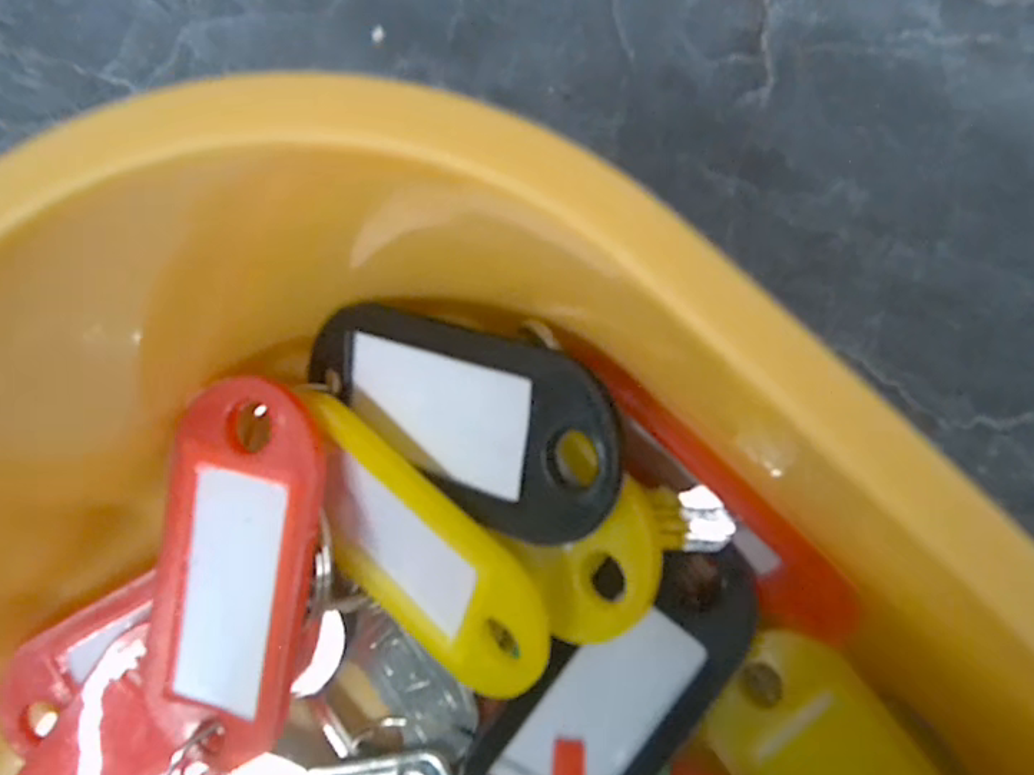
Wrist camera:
So how far away from us is the black-tagged key at (x=487, y=410) in this picture? A rough figure will do. 5 inches
For the black-tagged key at (x=487, y=410), is its width over 2 inches? no
